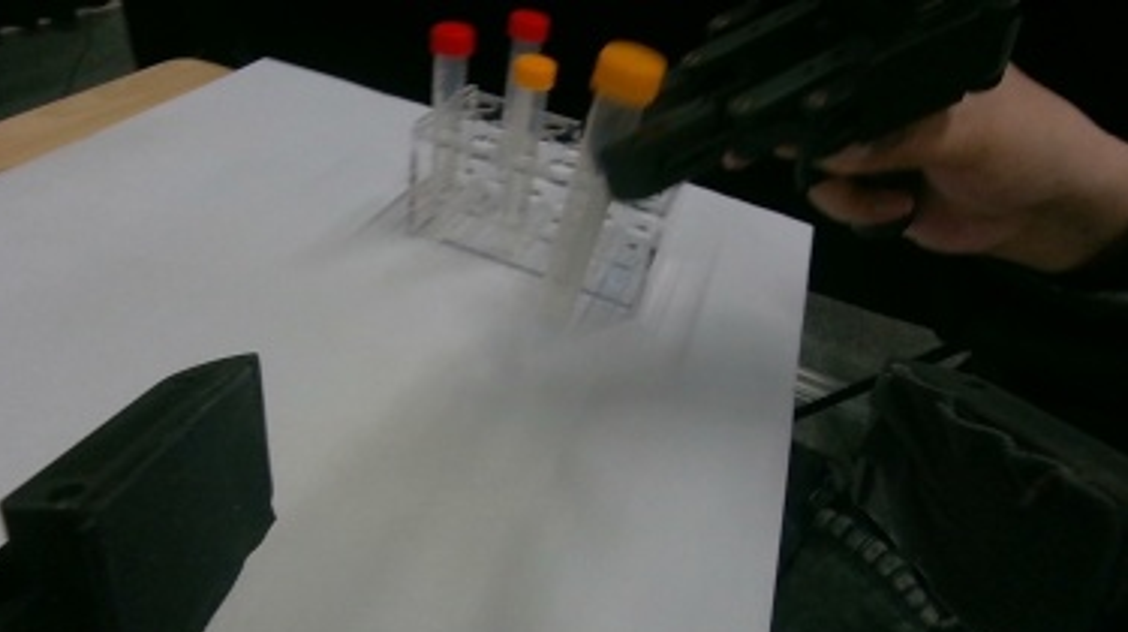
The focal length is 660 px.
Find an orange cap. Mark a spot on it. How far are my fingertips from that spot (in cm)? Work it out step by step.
Where the fingertips would meet: pixel (558, 405), depth ≈ 11.4 cm
Orange cap: pixel (633, 64), depth ≈ 20.2 cm
Forward = object depth − fingertip depth = 20.2 − 11.4 = 8.8 cm
Right of the fingertips ≈ 3.1 cm
Down from the fingertips ≈ -10.0 cm
Total distance = √(forward² + right² + down²) = √(8.8² + 3.1² + (-10.0)²) = 13.7 cm
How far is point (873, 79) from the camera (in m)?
0.189
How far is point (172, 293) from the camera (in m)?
0.353
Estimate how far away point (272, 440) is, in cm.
29.0
